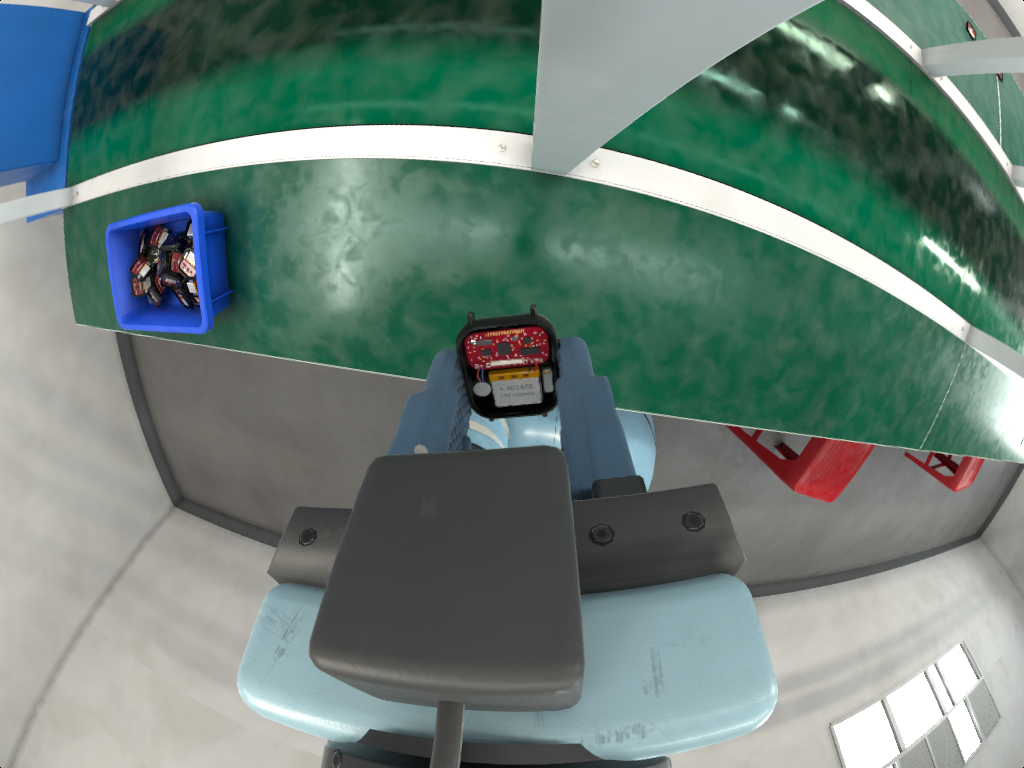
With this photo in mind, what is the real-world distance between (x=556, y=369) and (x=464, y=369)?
3.5 centimetres

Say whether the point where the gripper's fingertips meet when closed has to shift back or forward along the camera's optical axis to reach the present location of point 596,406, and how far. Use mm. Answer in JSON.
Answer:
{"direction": "back", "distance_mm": 48}

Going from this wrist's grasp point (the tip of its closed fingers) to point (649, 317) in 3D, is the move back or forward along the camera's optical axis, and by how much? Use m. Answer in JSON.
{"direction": "forward", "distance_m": 0.295}

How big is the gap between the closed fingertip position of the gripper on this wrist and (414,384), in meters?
1.25

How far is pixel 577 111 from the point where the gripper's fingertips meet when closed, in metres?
0.11

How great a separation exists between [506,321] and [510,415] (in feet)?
0.14

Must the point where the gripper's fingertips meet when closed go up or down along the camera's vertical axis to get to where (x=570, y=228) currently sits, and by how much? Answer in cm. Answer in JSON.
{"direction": "up", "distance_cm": 17.2}

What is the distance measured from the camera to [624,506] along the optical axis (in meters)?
0.07

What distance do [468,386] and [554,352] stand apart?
0.04m

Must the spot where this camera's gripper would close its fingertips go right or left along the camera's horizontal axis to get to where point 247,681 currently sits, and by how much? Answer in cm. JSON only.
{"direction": "left", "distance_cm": 4.7}

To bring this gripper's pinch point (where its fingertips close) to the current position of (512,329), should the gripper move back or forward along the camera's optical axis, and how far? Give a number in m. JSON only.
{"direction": "back", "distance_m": 0.019}

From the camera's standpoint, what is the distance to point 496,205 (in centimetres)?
40.3

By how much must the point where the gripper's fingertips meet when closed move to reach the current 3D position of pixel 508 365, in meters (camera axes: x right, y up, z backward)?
(-0.002, 0.002, 0.010)

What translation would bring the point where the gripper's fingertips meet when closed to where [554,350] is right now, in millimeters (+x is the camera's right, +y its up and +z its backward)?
(15, 7, 18)

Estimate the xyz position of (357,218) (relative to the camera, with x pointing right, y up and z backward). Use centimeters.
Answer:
(-18.7, 20.0, -41.1)

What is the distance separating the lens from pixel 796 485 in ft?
3.13

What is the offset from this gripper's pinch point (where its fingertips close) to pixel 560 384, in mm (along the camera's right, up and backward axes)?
(15, -5, 35)

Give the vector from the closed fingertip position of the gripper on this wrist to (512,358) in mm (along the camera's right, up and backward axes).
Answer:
(0, 5, 12)

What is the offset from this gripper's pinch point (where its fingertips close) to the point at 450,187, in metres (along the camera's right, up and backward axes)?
(-0.070, 0.218, -0.237)

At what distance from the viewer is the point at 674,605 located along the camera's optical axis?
0.05m
